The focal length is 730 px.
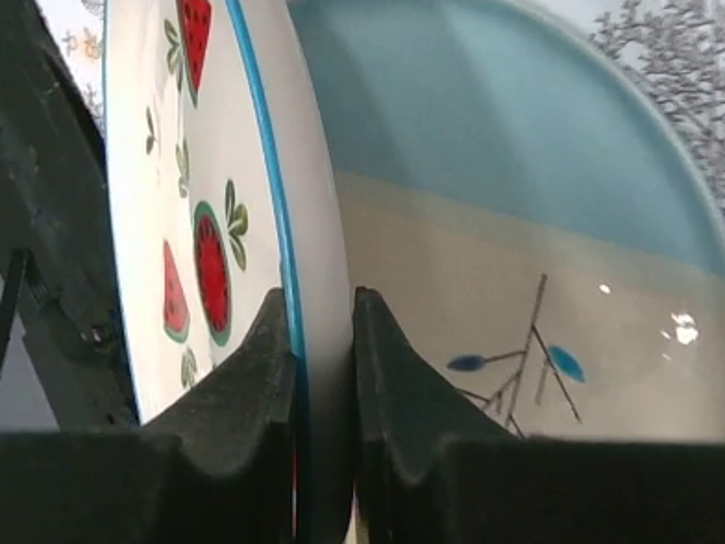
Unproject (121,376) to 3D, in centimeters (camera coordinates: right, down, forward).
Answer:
(-11.5, 4.9, 34.8)

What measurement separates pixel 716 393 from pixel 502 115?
0.088 metres

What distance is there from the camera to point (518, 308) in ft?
0.681

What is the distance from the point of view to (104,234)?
334 mm

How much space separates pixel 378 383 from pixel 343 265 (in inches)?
0.93

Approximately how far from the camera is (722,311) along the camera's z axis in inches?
6.99

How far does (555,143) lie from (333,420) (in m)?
0.113

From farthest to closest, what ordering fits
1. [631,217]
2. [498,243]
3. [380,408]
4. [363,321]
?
[498,243], [631,217], [363,321], [380,408]

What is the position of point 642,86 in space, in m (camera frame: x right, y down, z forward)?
(0.070, -0.047, 0.180)

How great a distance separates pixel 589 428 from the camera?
20.4 cm

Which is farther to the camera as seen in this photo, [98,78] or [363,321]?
[98,78]

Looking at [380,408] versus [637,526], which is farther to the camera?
[380,408]

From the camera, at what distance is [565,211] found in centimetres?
19.2

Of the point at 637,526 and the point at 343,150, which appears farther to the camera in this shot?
the point at 343,150

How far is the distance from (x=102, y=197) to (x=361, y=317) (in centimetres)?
23.8

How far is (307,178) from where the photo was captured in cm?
11.0

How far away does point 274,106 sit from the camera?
108 mm

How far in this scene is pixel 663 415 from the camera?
192 mm

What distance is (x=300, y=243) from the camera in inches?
4.22

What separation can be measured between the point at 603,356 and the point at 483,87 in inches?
3.10

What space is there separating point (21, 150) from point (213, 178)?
0.206m

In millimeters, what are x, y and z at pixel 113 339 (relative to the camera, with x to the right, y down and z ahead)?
(-118, 32, 344)

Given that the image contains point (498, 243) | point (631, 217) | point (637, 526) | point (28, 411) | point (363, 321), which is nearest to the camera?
point (637, 526)
